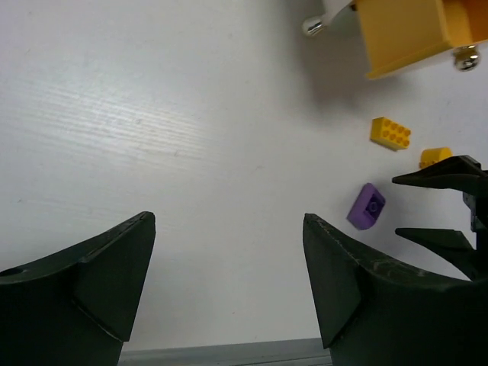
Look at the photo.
For alignment with the purple lego, would you move the gripper left or right? -> The answer is right.
Euclidean distance, fingertips → the metal knob at (467, 56) in centimeters? -> The metal knob at (467, 56) is 32.9 cm away.
8 cm forward along the gripper axis — would that still leave it short of the purple lego? Write 1 for yes and 0 for no. -> 1
